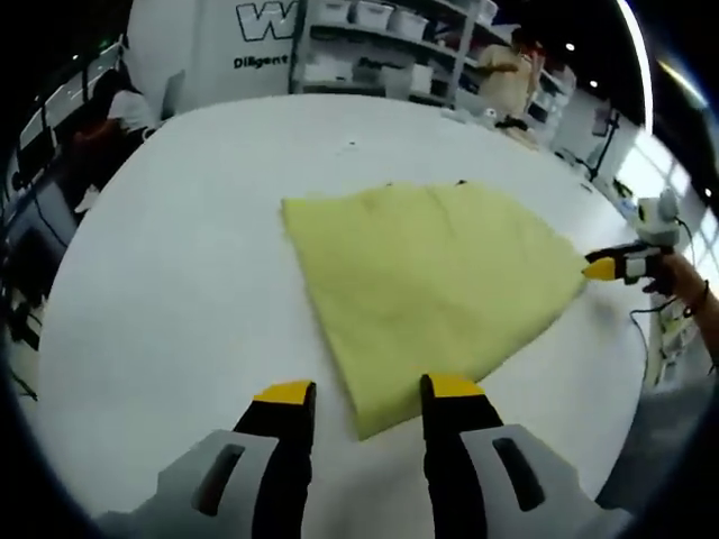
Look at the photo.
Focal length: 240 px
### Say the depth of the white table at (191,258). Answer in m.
Close to 0.165 meters.

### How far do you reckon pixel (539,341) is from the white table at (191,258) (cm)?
It's about 31.3 centimeters.

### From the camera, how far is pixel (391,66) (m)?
About 1.959 meters.

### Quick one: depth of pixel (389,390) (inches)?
4.8 inches or so.

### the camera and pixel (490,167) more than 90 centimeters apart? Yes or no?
No.

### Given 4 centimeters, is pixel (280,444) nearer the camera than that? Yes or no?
No.

